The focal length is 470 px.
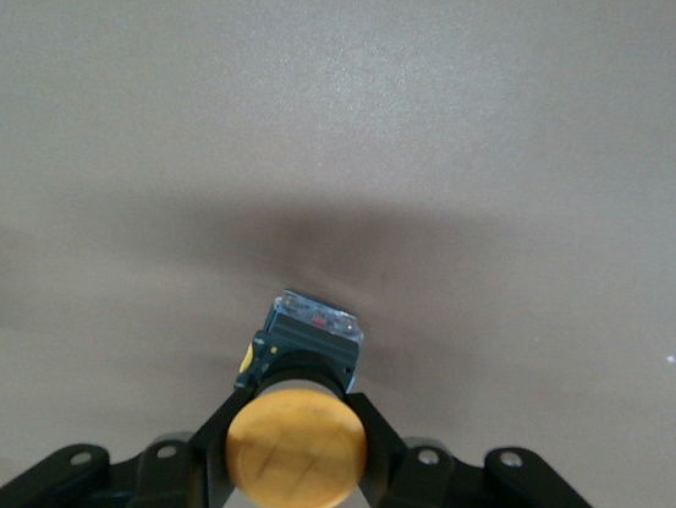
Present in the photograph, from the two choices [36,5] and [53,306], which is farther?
[53,306]

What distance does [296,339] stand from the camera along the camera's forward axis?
16.6 centimetres

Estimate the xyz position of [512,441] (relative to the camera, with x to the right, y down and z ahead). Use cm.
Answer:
(7.9, 8.5, 21.6)

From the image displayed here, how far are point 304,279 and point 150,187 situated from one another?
75mm

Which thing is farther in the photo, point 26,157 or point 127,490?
point 26,157

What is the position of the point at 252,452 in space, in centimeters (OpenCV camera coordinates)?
(-2.2, 5.1, 12.1)

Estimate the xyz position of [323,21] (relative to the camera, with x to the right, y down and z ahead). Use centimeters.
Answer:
(-0.6, -9.1, 18.3)

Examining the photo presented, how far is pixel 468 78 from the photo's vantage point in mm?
186

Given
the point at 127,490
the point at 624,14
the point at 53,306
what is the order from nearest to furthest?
the point at 127,490, the point at 624,14, the point at 53,306

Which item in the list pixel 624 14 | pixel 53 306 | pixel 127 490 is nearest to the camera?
pixel 127 490

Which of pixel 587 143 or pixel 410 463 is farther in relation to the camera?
pixel 587 143

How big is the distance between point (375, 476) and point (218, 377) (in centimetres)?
12.1

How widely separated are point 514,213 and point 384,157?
0.193 feet

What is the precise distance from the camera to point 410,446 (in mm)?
120

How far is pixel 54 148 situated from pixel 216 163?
6.9 centimetres

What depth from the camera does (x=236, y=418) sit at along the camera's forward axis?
0.124 m

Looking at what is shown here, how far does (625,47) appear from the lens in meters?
0.182

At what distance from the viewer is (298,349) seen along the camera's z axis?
16.4 cm

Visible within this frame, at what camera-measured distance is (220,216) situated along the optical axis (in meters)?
0.198

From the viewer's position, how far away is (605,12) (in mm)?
180

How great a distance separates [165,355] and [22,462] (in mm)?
91

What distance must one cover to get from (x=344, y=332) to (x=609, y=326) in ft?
0.386

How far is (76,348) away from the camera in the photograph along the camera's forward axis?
21.1 cm
